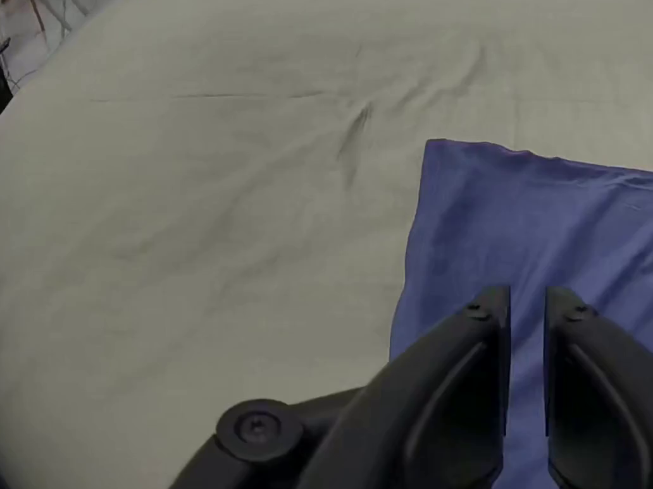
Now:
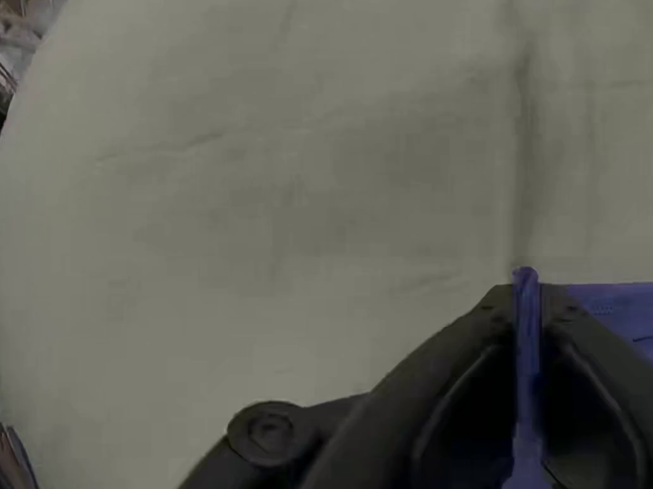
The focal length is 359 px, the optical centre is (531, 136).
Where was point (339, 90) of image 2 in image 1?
[391, 85]
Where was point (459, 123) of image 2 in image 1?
[453, 106]
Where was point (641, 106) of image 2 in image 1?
[545, 109]
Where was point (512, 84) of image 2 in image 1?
[481, 94]
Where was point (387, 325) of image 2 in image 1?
[409, 177]
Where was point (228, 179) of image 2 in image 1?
[320, 114]
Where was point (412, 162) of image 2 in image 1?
[429, 117]
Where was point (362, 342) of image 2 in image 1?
[394, 183]
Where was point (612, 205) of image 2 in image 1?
[525, 144]
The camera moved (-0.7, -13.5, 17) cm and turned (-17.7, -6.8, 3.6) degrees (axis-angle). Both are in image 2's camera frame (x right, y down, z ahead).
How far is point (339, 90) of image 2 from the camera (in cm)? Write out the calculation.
Match in image 1: (391, 85)
Lens distortion: too large to triangulate
Estimated depth ≈ 18.9 cm
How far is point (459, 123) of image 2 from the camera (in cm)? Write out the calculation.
Match in image 1: (453, 106)
Lens distortion: small
Corrected for the turn = (453, 106) rotated by (17.7, 6.8, -3.6) degrees = (487, -7)
Disparity in y = -7 − 123 = -130 px
Pixels from centre = -7 − 136 = -143 px
Depth = (focal length × move down − pixels from centre × move ahead) ÷ disparity = (359 × (-13.5) − (-143) × 17) ÷ (-130) = (-4846.5 − (-2431)) ÷ (-130) = -2415.5 ÷ (-130) = 18.6 cm
